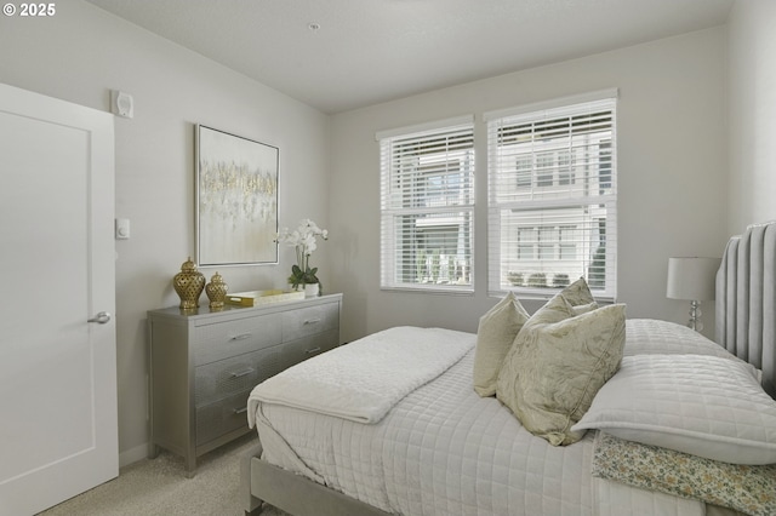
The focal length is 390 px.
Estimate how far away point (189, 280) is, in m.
2.596
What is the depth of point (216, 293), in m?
2.668
